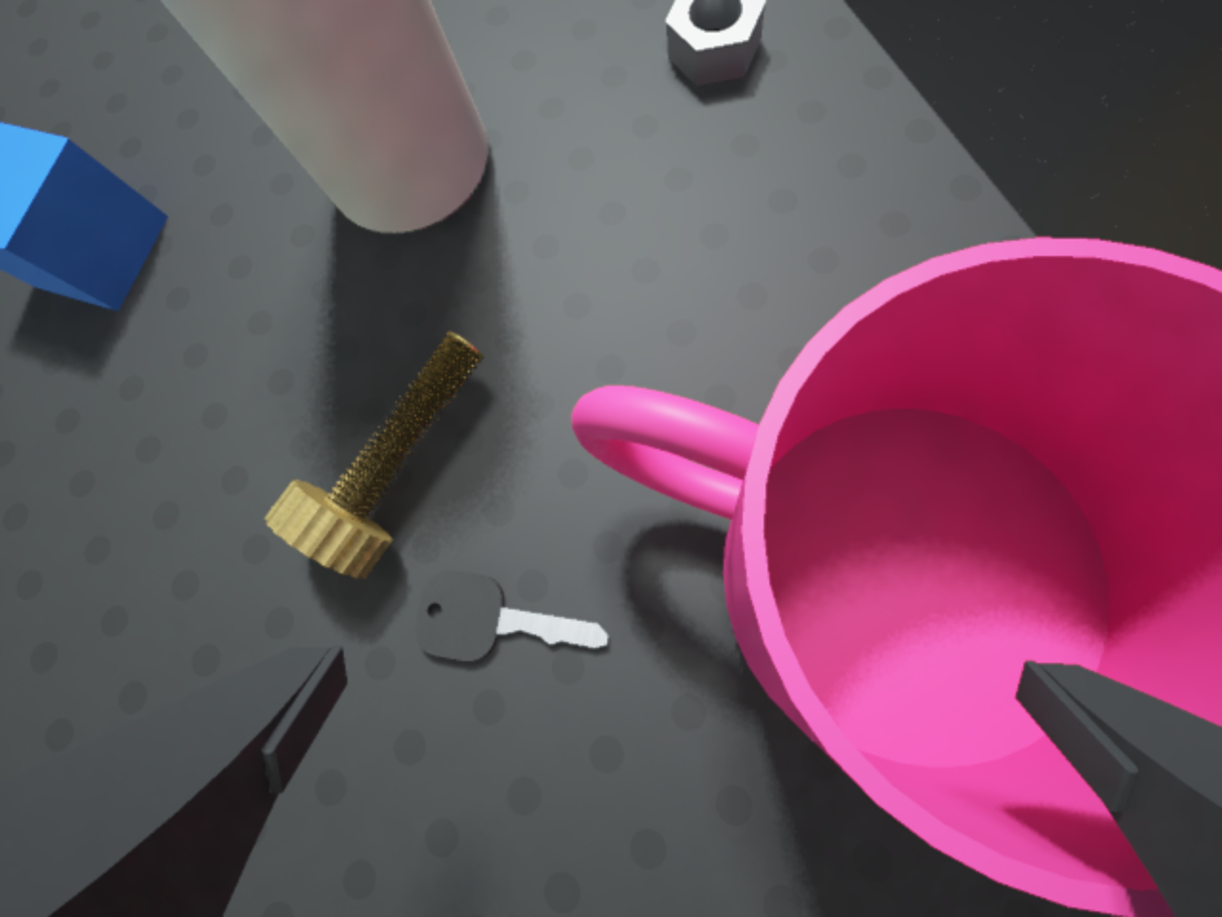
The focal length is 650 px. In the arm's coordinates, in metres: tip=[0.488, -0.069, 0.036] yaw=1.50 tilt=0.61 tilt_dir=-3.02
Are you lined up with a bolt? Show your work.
Bolt: at (344, 511)
Going straight down, the gripper lands at: (688, 652)
Gap right in the image ≈ -0.085 m
Gap up in the image ≈ 0.032 m
Image right, in the arm's axes = (cos(yaw), sin(yaw)) = (cos(1.50), sin(1.50)) = (0.071, 0.997)
Image up, in the arm's axes = (-sin(yaw), cos(yaw)) = (-0.997, 0.071)
Move = gap right × image right + gap up × image up = -0.085 × (0.071, 0.997) + 0.032 × (-0.997, 0.071) = (-0.038, -0.082) m
Goal = tip + move = (0.488, -0.069) + (-0.038, -0.082) = (0.450, -0.151) m
Length of the move = √((-0.038)² + (-0.082)²) = 0.090 m
Lined up (within 0.02 m)? 0.090 ≥ 0.02, so no
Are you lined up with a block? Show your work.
Block: at (69, 220)
Going straight down, the gripper lands at: (688, 652)
Gap right in the image ≈ -0.179 m
Gap up in the image ≈ 0.118 m
Image right, in the arm's axes = (cos(yaw), sin(yaw)) = (cos(1.50), sin(1.50)) = (0.071, 0.997)
Image up, in the arm's axes = (-sin(yaw), cos(yaw)) = (-0.997, 0.071)
Move = gap right × image right + gap up × image up = -0.179 × (0.071, 0.997) + 0.118 × (-0.997, 0.071) = (-0.130, -0.170) m
Goal = tip + move = (0.488, -0.069) + (-0.130, -0.170) = (0.358, -0.239) m
Length of the move = √((-0.130)² + (-0.170)²) = 0.214 m
Lined up (within 0.02 m)? 0.214 ≥ 0.02, so no
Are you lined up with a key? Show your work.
Key: at (485, 619)
Going straight down, the gripper lands at: (688, 652)
Gap right in the image ≈ -0.052 m
Gap up in the image ≈ 0.006 m
Image right, in the arm's axes = (cos(yaw), sin(yaw)) = (cos(1.50), sin(1.50)) = (0.071, 0.997)
Image up, in the arm's axes = (-sin(yaw), cos(yaw)) = (-0.997, 0.071)
Move = gap right × image right + gap up × image up = -0.052 × (0.071, 0.997) + 0.006 × (-0.997, 0.071) = (-0.010, -0.051) m
Goal = tip + move = (0.488, -0.069) + (-0.010, -0.051) = (0.478, -0.120) m
Length of the move = √((-0.010)² + (-0.051)²) = 0.052 m
Lined up (within 0.02 m)? 0.052 ≥ 0.02, so no
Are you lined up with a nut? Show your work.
Nut: at (715, 48)
Going straight down, the gripper lands at: (688, 652)
Gap right in the image ≈ 0.009 m
Gap up in the image ≈ 0.171 m
Image right, in the arm's axes = (cos(yaw), sin(yaw)) = (cos(1.50), sin(1.50)) = (0.071, 0.997)
Image up, in the arm's axes = (-sin(yaw), cos(yaw)) = (-0.997, 0.071)
Move = gap right × image right + gap up × image up = 0.009 × (0.071, 0.997) + 0.171 × (-0.997, 0.071) = (-0.170, 0.021) m
Goal = tip + move = (0.488, -0.069) + (-0.170, 0.021) = (0.318, -0.048) m
Length of the move = √((-0.170)² + 0.021²) = 0.171 m
Lined up (within 0.02 m)? 0.171 ≥ 0.02, so no
